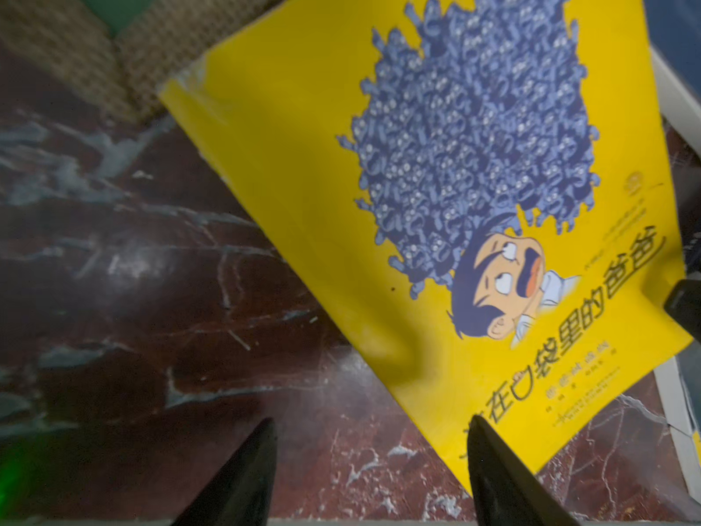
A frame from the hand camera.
Query: Camera distance of the spot at pixel column 393, row 497? Reply in plain English.
Result: About 13.9 cm.
Query: Need depth of the spot at pixel column 630, row 312 from the camera. Reply in plain English.
Result: Estimated at 13.2 cm.
Query: Quick one: depth of the spot at pixel column 236, row 98? Reply in plain English.
Result: Around 6.9 cm.
Query: What's the range from the camera to the spot at pixel column 65, row 287? Reply in plain English.
Result: Around 8.2 cm.
Query: Between the spot at pixel column 65, row 287 and the spot at pixel column 630, row 312, how far is it? Reply in plain English.
Result: Estimated: 21.5 cm.
Query: Is the spot at pixel column 229, row 368 more distant from the camera than 5 cm? Reply YES or NO.
Result: YES
